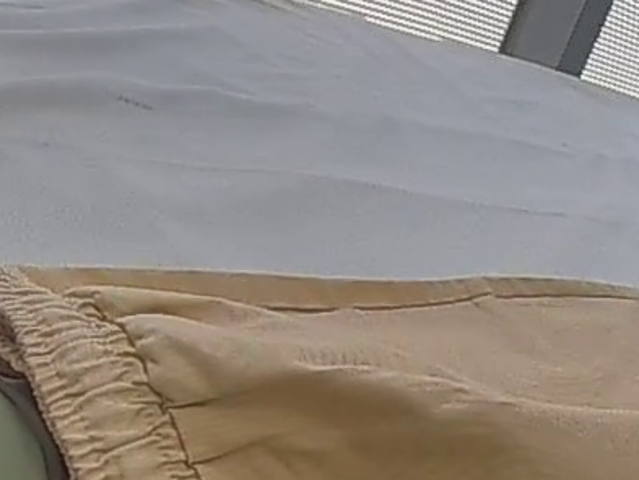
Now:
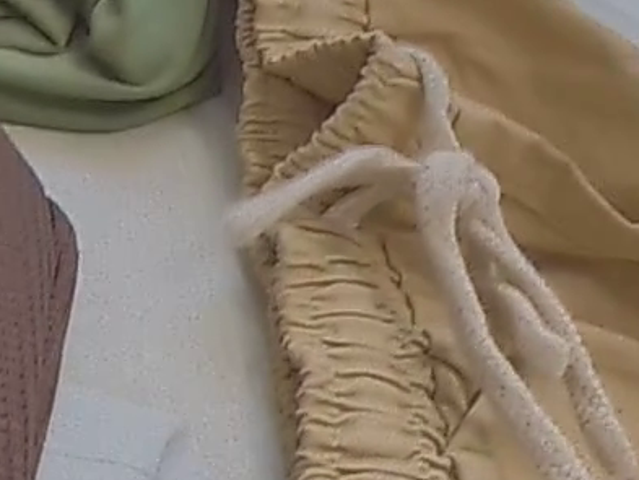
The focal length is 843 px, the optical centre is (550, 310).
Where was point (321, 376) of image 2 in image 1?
out of view
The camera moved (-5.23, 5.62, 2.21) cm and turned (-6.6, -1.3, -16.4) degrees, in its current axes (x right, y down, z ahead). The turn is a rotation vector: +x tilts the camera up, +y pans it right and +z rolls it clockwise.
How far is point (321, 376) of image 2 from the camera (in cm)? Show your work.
Same point in image 1: out of view, so can't triangulate
Depth ≈ 14.1 cm
